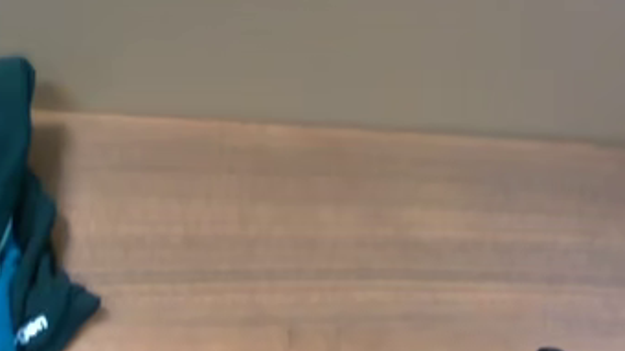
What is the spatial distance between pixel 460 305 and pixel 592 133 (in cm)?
36.4

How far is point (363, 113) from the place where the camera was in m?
0.668

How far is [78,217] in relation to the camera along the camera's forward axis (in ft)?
1.574

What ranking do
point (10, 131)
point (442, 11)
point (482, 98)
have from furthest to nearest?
point (482, 98), point (442, 11), point (10, 131)

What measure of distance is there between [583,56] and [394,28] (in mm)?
213

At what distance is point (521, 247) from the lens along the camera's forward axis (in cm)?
55.8

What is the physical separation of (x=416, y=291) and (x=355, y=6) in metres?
0.277

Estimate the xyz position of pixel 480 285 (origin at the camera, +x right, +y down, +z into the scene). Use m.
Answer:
(0.135, 0.090, 0.506)

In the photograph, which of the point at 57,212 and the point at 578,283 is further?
the point at 578,283

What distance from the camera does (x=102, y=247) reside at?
1.502ft

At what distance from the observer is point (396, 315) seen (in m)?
0.461

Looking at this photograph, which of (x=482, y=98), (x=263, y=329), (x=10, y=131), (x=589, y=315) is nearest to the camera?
(x=263, y=329)

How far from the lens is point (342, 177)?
597 mm

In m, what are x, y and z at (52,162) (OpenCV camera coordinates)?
(-0.243, -0.012, 0.533)

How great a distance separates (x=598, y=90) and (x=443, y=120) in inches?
6.75

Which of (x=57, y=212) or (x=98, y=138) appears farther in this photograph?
(x=98, y=138)

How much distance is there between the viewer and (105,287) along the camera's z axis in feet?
1.396

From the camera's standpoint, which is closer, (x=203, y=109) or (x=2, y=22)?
(x=2, y=22)

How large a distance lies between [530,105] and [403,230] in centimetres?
25.4

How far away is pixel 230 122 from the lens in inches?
25.41

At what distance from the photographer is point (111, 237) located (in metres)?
0.467

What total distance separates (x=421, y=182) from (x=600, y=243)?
16.8cm

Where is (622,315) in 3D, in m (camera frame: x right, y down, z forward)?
(0.245, 0.112, 0.508)
